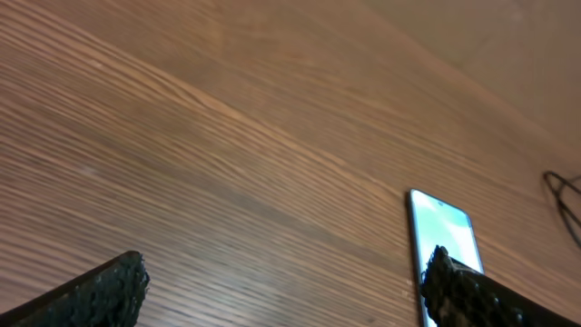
the phone distance (gripper tips) - 21.4 centimeters.
